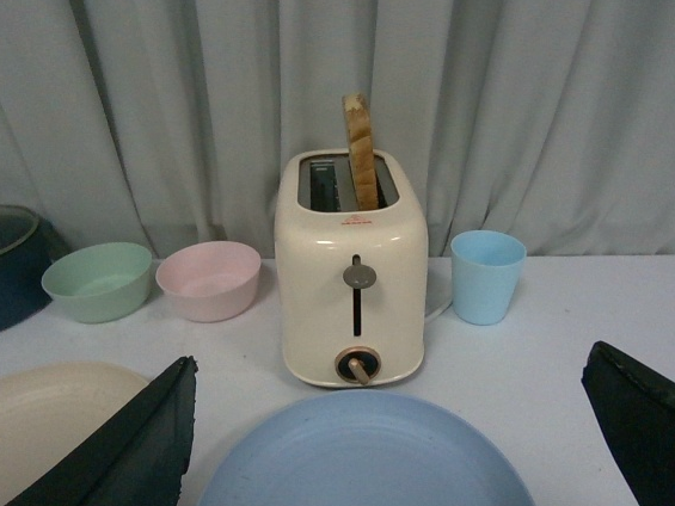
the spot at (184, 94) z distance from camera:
47.4 cm.
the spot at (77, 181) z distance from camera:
53.9 cm.
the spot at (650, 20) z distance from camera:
44.3 cm.
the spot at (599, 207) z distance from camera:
55.7 cm.
